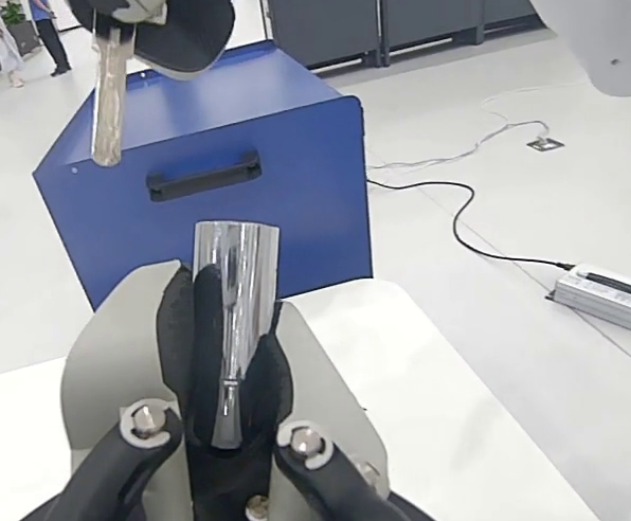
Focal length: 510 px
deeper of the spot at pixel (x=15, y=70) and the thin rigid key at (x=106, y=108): The spot at pixel (x=15, y=70)
